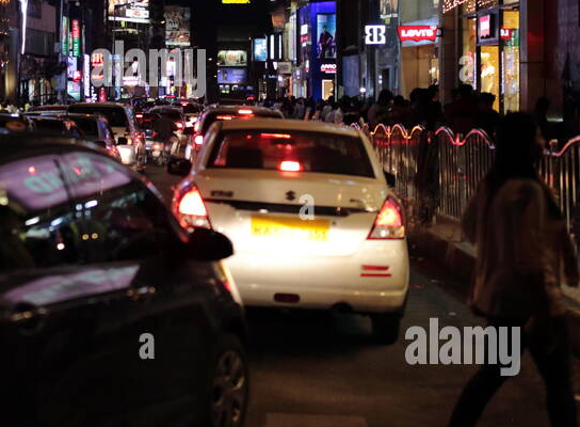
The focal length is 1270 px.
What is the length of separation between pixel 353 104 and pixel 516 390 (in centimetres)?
2872

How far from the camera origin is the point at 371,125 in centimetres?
2560

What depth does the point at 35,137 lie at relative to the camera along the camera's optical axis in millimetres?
5392

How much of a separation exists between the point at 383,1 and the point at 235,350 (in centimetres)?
4726

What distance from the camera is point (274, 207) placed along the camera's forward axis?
9970 millimetres

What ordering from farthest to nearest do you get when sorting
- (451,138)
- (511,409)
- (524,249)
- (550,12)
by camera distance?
(550,12) → (451,138) → (511,409) → (524,249)

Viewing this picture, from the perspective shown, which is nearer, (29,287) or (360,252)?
(29,287)

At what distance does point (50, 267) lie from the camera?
491 cm

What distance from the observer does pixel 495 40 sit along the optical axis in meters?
31.9

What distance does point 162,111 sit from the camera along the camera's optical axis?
37.1 metres

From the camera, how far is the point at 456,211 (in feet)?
55.9

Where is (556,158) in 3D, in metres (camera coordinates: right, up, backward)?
(2.41, 0.51, -11.94)

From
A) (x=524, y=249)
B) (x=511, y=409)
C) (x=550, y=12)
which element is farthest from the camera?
(x=550, y=12)

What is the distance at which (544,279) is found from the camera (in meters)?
6.58

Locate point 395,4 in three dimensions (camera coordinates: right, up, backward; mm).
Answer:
(4089, 8128, -49987)

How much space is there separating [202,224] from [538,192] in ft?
13.0

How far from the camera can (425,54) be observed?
47734 millimetres

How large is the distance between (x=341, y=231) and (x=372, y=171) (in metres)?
1.04

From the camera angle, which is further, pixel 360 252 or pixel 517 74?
pixel 517 74

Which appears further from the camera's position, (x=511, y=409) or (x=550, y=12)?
(x=550, y=12)

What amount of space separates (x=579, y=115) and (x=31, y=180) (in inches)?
185

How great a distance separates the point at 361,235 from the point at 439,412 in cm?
201

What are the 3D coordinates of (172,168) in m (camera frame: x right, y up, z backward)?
(-1.25, 0.48, -13.53)
